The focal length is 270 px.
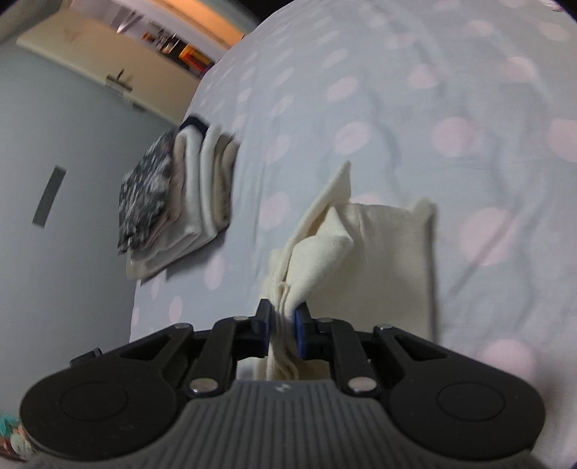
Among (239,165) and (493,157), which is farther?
(239,165)

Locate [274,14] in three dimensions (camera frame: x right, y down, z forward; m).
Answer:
(-0.054, -1.182, 1.025)

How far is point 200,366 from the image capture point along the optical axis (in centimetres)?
6.5

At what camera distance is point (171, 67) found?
213.9 centimetres

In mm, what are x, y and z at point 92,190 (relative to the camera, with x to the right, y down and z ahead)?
(-1324, -362, 1485)

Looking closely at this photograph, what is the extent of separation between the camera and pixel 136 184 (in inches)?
22.70

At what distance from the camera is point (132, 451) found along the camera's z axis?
32 millimetres

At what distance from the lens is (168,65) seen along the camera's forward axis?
6.885ft

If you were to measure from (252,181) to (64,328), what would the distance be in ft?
5.080

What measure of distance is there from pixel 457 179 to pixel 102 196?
1.965m

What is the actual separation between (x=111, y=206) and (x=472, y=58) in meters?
2.010

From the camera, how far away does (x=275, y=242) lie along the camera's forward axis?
44.9cm

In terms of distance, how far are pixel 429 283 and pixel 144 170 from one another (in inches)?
24.46

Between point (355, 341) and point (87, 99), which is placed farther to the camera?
point (87, 99)

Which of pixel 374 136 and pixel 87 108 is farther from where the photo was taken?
pixel 87 108

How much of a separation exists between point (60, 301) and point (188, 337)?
176.4 cm

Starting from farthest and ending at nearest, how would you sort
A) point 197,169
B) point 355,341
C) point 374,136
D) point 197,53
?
point 197,53
point 197,169
point 374,136
point 355,341

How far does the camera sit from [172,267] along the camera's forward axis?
2.255ft

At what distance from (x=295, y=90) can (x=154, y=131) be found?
1.868m

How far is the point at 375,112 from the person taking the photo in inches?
15.73

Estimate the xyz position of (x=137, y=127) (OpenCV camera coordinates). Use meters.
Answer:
(-1.205, -0.942, 1.826)

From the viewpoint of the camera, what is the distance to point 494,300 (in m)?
0.210

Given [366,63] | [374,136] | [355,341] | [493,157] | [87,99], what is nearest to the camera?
[355,341]
